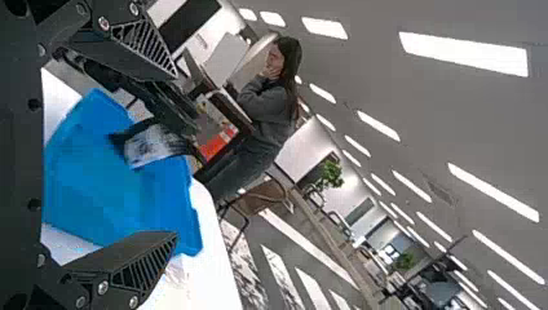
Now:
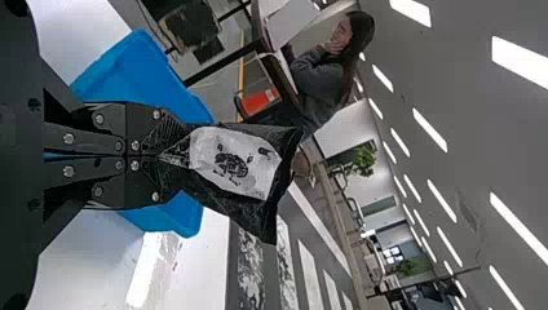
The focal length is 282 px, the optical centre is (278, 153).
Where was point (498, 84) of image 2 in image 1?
[418, 70]
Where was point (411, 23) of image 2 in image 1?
[331, 40]
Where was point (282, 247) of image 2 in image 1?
[282, 279]
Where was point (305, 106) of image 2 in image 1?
[262, 132]
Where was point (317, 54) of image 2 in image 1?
[258, 83]
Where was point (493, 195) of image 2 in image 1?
[451, 166]
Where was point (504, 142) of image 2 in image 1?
[442, 116]
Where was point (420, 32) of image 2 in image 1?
[341, 45]
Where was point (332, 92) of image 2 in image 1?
[283, 112]
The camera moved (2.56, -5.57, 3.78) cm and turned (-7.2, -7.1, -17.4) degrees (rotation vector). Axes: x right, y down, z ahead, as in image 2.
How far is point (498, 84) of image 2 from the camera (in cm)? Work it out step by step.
Same point in image 1: (418, 70)
Lens distortion: small
With the camera's turn undone = (418, 70) rotated by (7.2, 7.1, 17.4) degrees = (498, 80)
Disparity in y = 80 - 84 = -4 px, too small to triangulate
Depth by eye ≈ 290.4 cm
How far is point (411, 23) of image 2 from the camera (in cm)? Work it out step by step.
Same point in image 1: (331, 40)
Lens distortion: small
With the camera's turn undone = (331, 40) rotated by (7.2, 7.1, 17.4) degrees = (413, 21)
Disparity in x = 413 - 411 = 2 px, too small to triangulate
Depth by eye ≈ 421.6 cm
